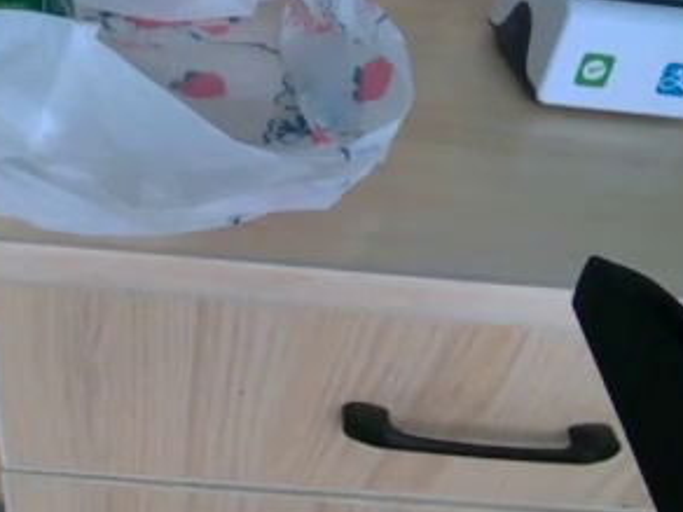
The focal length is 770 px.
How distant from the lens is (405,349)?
0.32m

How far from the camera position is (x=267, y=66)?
414 mm

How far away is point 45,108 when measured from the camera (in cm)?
21.5

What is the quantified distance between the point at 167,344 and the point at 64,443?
0.277 ft

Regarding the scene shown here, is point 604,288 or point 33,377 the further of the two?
point 33,377

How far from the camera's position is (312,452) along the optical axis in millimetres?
362

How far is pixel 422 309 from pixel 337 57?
0.15m

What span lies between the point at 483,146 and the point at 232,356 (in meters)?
0.16

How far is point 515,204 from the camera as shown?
0.35 meters

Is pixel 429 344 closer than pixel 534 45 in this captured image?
Yes

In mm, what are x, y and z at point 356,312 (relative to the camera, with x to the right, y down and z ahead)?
(5, 22, 305)

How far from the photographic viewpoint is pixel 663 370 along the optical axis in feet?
0.36

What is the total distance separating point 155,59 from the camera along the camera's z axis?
1.296ft

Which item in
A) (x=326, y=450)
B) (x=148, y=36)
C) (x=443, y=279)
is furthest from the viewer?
(x=148, y=36)

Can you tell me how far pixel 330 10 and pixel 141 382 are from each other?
0.21m

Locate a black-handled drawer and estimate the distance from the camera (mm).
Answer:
(230, 377), 325 mm

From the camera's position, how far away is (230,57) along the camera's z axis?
1.355ft

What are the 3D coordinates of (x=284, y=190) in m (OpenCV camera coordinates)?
(-0.020, -0.022, 0.269)
